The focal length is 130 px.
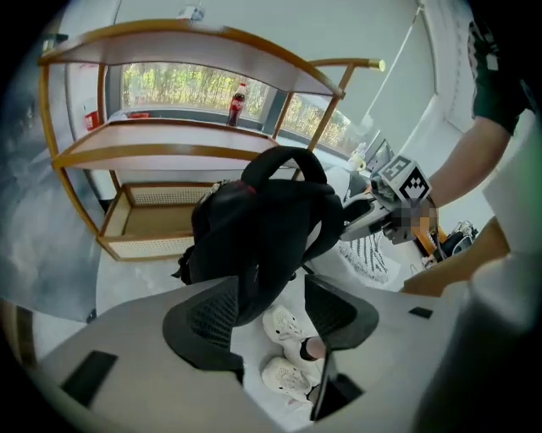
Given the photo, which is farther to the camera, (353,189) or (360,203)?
(353,189)

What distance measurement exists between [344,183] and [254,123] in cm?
80.8

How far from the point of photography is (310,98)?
73.0cm

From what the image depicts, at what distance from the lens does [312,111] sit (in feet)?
2.873

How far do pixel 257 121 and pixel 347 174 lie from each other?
83.6 centimetres

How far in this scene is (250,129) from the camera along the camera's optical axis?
740 mm

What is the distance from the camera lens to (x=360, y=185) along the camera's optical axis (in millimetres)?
1010

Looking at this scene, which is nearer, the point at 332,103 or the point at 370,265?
the point at 332,103

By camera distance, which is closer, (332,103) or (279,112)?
(332,103)

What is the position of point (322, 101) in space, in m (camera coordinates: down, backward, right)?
(-0.831, -0.725, 0.372)

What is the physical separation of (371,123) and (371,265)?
1.517 m

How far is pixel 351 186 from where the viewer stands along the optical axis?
0.966m

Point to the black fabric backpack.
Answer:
[263,221]

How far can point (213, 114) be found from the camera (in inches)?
25.05

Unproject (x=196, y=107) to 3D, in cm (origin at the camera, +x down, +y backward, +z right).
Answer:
(-64.9, -58.2, -46.0)

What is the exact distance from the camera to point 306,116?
2.957 feet

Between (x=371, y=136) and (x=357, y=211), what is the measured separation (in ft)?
6.245

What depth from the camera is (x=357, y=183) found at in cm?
100.0
